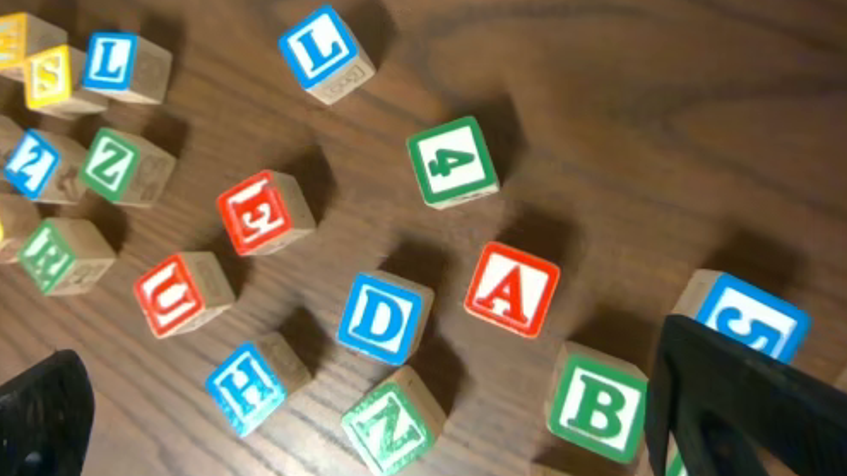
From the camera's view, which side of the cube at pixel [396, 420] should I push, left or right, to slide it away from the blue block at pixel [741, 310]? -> Right
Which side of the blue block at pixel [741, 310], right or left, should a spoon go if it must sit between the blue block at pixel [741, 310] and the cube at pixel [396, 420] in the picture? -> Left
